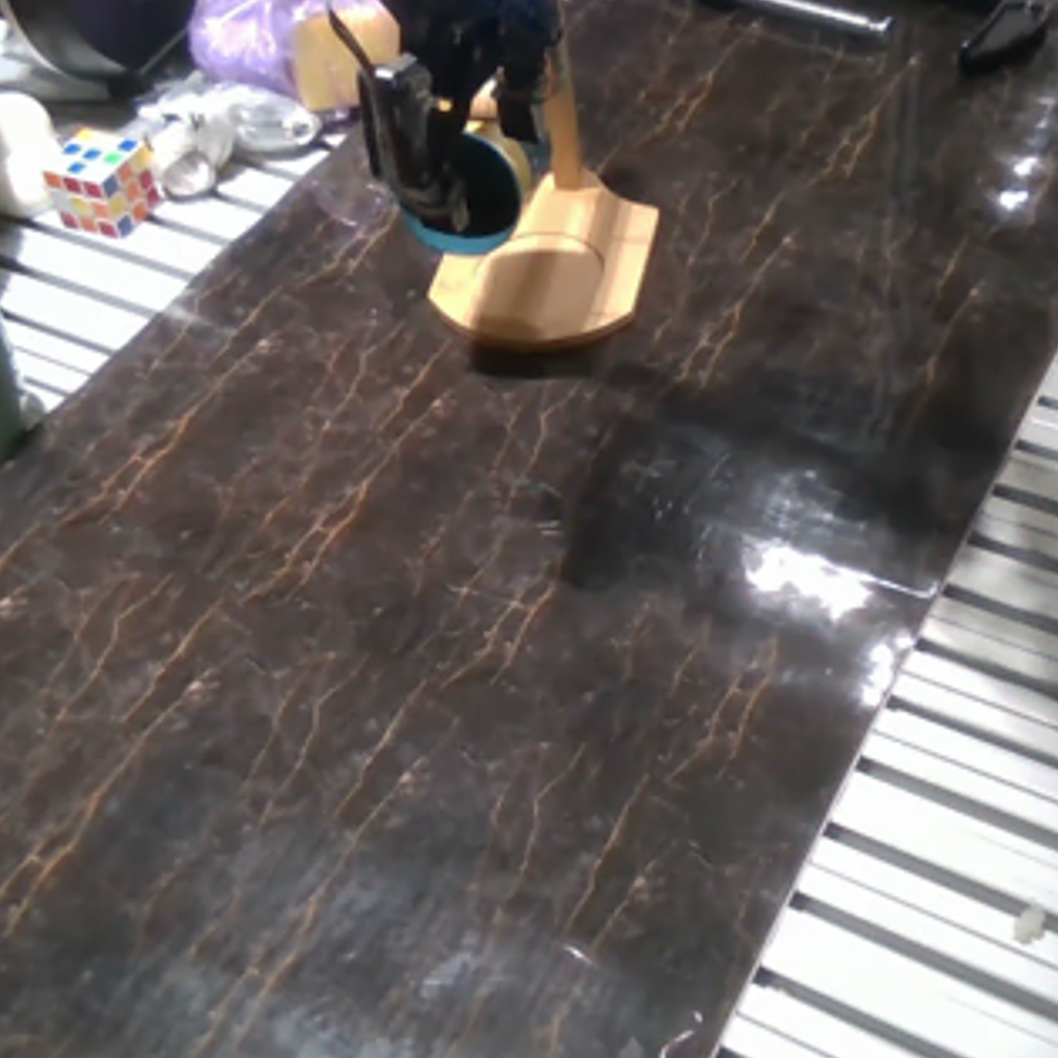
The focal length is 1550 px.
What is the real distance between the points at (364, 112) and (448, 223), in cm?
8.1
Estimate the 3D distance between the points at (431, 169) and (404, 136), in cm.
3.3
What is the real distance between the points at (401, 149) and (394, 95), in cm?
2.8
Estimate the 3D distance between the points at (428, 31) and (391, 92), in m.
0.035
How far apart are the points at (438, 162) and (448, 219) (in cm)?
3.7
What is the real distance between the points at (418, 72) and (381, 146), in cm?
4.1
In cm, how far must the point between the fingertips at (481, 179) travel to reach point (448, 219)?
4.9
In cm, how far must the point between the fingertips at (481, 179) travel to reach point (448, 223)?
4.9
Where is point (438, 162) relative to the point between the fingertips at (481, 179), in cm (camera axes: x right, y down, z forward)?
-1.3, 0.6, -6.7
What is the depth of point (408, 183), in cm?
74.9
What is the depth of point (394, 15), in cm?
72.9
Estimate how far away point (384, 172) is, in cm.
75.4
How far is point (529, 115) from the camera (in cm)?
84.5
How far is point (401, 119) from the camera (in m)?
0.726
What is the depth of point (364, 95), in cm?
72.8
